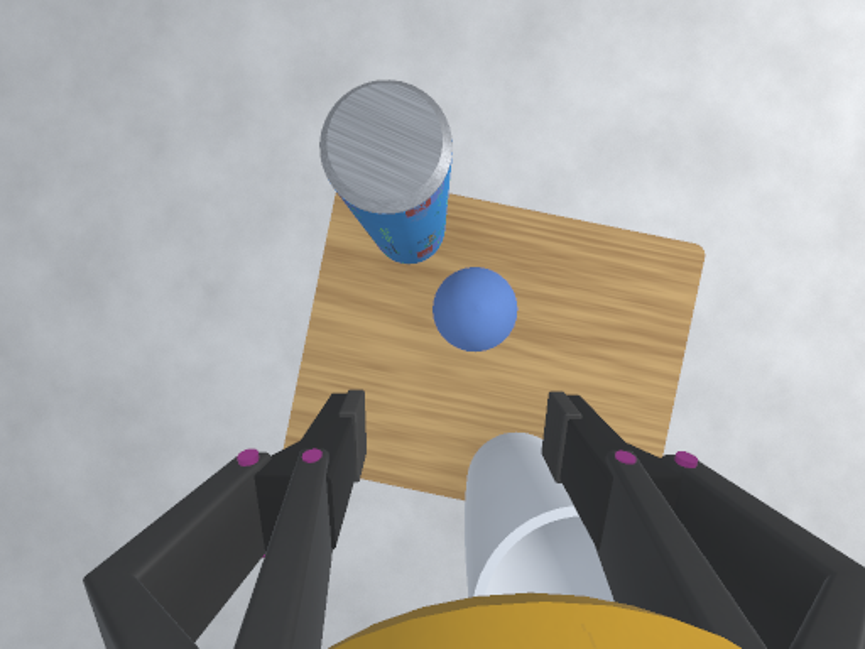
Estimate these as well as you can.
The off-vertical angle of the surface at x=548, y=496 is 1 deg.
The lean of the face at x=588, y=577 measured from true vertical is 4 deg.
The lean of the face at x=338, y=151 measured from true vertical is 90 deg.
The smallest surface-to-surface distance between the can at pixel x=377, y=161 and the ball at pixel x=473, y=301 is 0.022 m.
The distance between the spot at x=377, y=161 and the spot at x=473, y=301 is 0.103 m.
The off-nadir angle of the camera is 1 deg.
